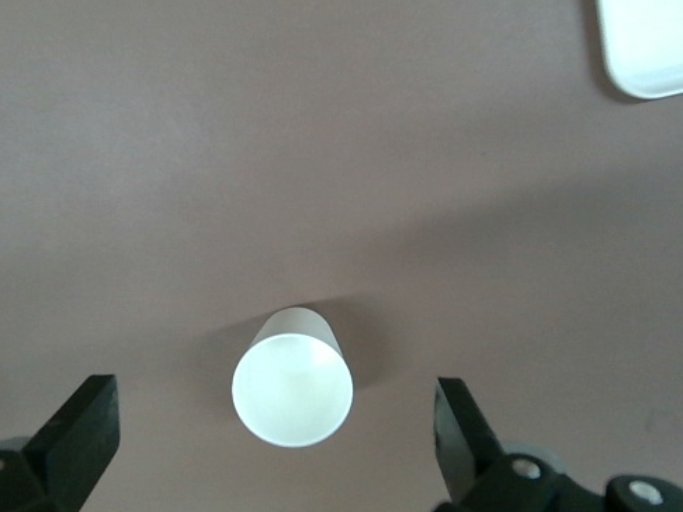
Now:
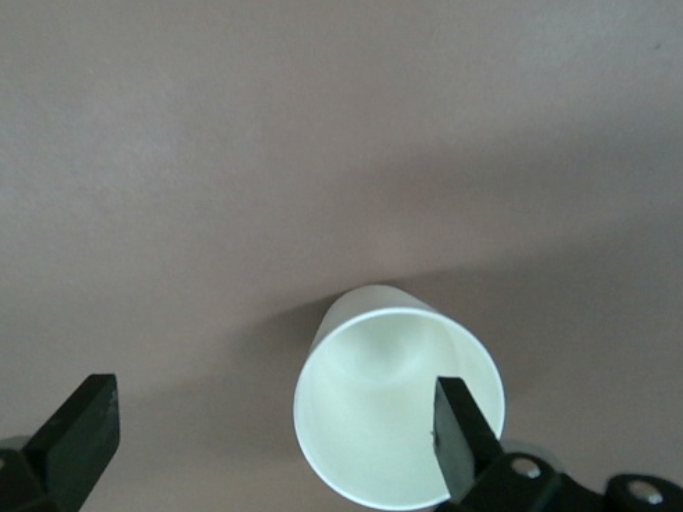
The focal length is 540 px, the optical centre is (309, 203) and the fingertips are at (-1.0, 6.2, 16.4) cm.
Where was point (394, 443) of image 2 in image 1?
[304, 407]
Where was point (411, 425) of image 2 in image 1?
[316, 396]
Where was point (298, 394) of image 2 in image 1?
[237, 377]
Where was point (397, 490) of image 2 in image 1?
[300, 434]
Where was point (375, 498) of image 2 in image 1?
[285, 439]
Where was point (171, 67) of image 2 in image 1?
[162, 163]
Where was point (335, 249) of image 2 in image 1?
[268, 283]
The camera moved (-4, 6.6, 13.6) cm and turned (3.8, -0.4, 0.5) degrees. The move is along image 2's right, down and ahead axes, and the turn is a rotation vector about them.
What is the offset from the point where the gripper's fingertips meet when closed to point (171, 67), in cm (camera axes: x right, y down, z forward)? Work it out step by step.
Same point in image 1: (162, 163)
Lens distortion: small
Without the rotation = (162, 163) rotated by (-3.8, 0.4, -0.5) degrees = (166, 200)
Parallax in y = 200 - 67 = 133 px
Pixels from centre = 200 - 203 = -3 px
Depth = (focal length * move down - pixels from centre * move ahead) / parallax = (540 * 6.6 - (-3) * 13.6) / 133 = (3564 - (-40.8)) / 133 = 3604.8 / 133 = 27.1 cm
Right of the camera = (x - centre x) * depth / focal length = (171 - 309) * 27.1 / 540 = -6.9 cm
Down from the camera = (y - centre y) * depth / focal length = (67 - 203) * 27.1 / 540 = -6.8 cm
From the fingertips = (right, down, depth) - fingertips = (-6.9, -6.8, 27.1) - (-1.0, 6.2, 16.4) = (-5.9, -13.0, 10.7) cm
If I closed now, would that point be between the fingertips? no
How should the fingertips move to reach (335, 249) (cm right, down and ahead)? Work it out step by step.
Same point in image 1: (268, 283)
Lens distortion: small
Without the rotation = (268, 283) rotated by (-3.8, 0.4, -0.5) degrees = (272, 320)
Parallax in y = 320 - 249 = 71 px
Pixels from centre = 320 - 203 = 117 px
Depth = (focal length * move down - pixels from centre * move ahead) / parallax = (540 * 6.6 - 117 * 13.6) / 71 = (3564 - 1591.2) / 71 = 1972.8 / 71 = 27.8 cm
Right of the camera = (x - centre x) * depth / focal length = (335 - 309) * 27.8 / 540 = 1.3 cm
Down from the camera = (y - centre y) * depth / focal length = (249 - 203) * 27.8 / 540 = 2.4 cm
From the fingertips = (right, down, depth) - fingertips = (1.3, 2.4, 27.8) - (-1.0, 6.2, 16.4) = (2.3, -3.8, 11.4) cm
If I closed now, would that point be between the fingertips? no
